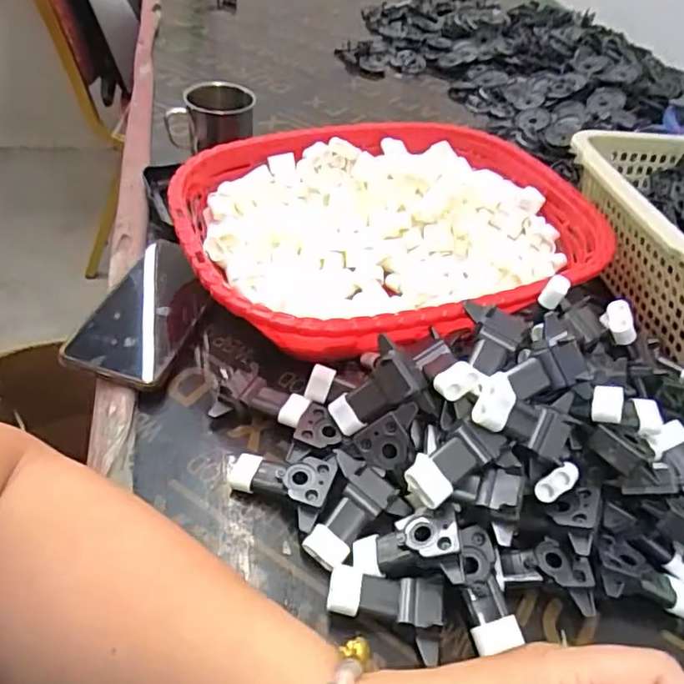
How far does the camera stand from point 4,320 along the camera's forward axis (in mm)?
1424

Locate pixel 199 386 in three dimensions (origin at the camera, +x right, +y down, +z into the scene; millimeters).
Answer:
(-109, 34, 460)

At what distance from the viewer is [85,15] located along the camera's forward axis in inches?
50.46

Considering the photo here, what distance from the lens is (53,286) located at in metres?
1.464

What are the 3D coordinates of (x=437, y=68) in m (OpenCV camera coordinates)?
(0.157, -0.450, 0.986)

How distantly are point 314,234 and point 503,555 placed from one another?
1.001ft

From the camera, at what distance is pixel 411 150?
1.975 feet

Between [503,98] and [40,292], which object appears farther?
[40,292]

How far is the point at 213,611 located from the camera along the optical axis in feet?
0.830

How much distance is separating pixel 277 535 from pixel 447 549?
10.7cm

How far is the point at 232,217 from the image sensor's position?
50.0 cm

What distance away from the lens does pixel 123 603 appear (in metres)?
0.252

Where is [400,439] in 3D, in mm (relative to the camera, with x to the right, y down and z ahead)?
(38, 62, 383)

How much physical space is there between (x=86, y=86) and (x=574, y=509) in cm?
137.2

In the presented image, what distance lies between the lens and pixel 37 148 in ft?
6.668

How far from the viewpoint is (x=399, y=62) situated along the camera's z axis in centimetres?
96.2

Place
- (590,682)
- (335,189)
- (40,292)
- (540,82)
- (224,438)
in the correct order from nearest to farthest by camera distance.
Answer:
(590,682) → (224,438) → (335,189) → (540,82) → (40,292)

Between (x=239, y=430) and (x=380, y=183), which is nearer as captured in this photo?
(x=239, y=430)

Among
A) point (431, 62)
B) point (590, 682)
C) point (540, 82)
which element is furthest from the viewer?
point (431, 62)

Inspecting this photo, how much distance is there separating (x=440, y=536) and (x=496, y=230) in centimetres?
32.9

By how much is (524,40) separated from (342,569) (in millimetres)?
917

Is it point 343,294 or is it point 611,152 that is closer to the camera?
point 343,294

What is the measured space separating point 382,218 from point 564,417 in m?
0.266
